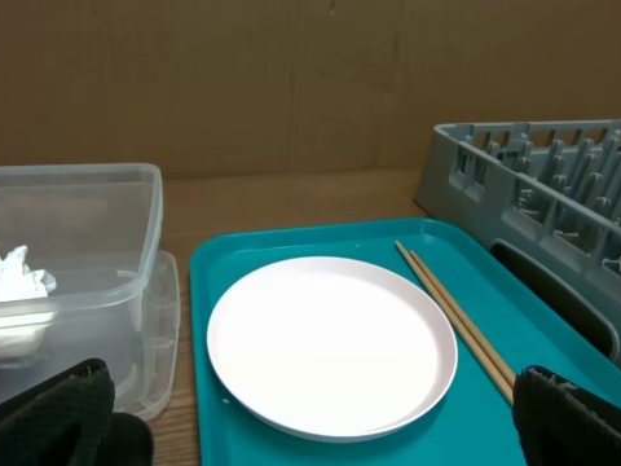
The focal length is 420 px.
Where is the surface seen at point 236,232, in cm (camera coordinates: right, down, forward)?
(-8.4, -0.1, 48.0)

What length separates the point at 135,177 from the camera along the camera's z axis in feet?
1.155

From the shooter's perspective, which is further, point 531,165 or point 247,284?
point 531,165

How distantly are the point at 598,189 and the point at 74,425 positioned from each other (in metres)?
0.612

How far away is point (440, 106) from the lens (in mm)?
645

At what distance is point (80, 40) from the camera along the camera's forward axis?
1.595 feet

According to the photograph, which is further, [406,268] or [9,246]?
[406,268]

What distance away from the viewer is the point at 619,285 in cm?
32.7

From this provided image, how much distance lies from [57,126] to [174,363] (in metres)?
0.385

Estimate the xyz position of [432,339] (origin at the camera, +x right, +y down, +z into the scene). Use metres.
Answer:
(0.096, 0.084, 0.329)

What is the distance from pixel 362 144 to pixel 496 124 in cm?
18.9

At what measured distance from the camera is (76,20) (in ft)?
1.559

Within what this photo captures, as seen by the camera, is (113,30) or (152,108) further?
(152,108)

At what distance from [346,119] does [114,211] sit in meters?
0.365

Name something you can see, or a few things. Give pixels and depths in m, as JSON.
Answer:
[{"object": "plate", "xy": [331, 343], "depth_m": 0.330}]

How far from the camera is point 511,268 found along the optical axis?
0.419 m

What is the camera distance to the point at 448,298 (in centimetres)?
38.6

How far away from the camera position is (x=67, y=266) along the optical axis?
0.382 metres
